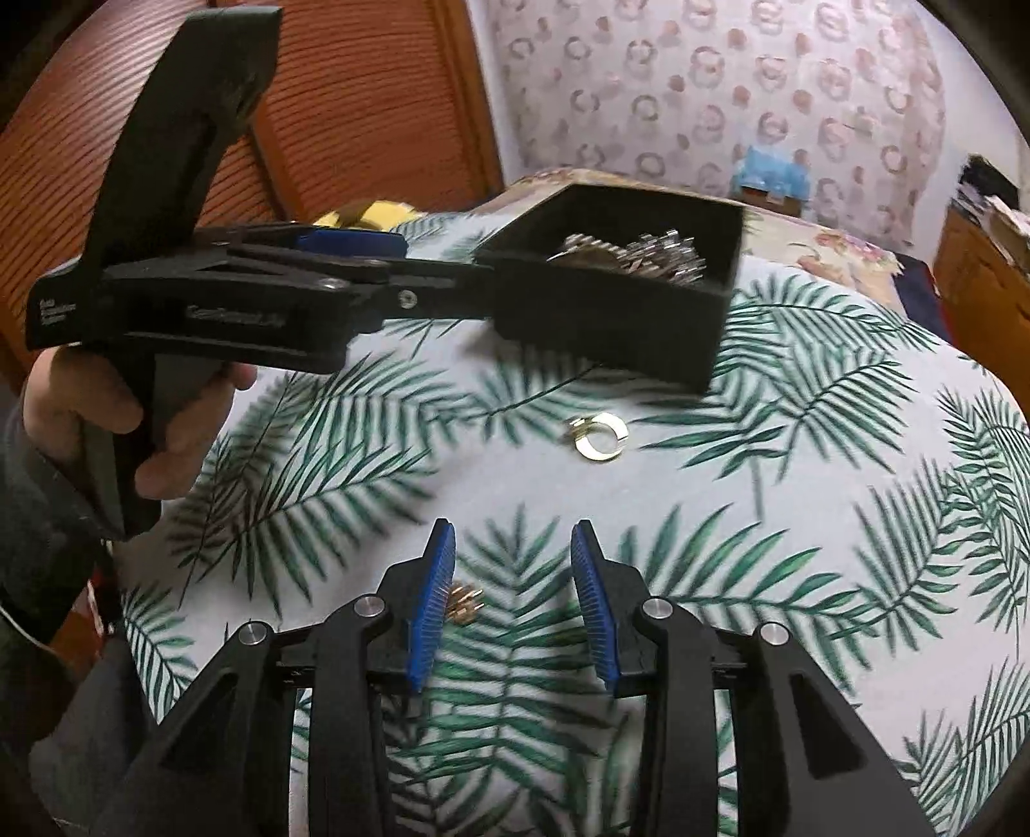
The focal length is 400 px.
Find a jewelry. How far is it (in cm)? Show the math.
Position in the image: (580, 428)
Endpoints: (574, 443), (628, 431)
Span in pixels = sqrt((628 - 574)^2 + (443 - 431)^2) = 55 px
Physical span: about 2.5 cm
Depth = focal length * physical span / span in pixels = 400 * 2.5 / 55 = 18.2 cm
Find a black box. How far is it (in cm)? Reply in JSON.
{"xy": [660, 329], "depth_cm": 16.4}
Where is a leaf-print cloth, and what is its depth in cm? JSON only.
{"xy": [842, 492], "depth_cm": 12.9}
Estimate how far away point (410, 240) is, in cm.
37.0
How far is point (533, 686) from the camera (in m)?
0.113
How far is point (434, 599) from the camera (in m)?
0.091
